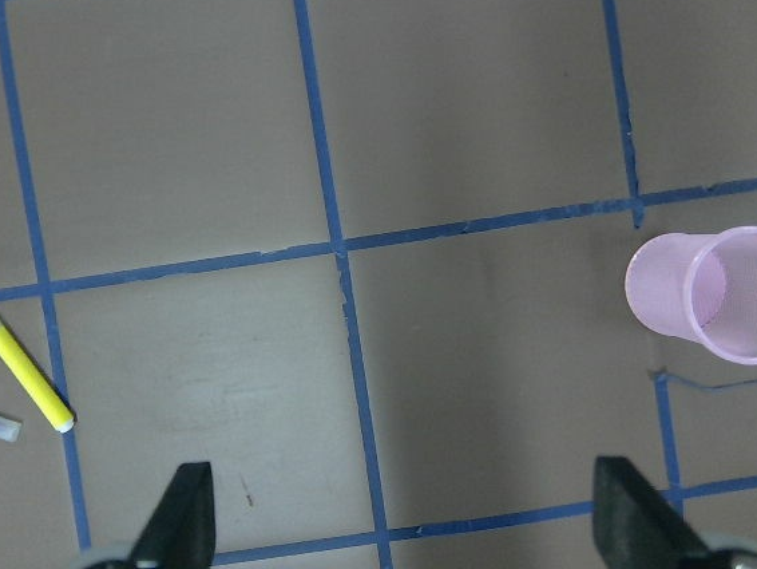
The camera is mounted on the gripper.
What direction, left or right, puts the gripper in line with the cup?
Right, judging by the image.

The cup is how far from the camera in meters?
Maybe 0.485 m.

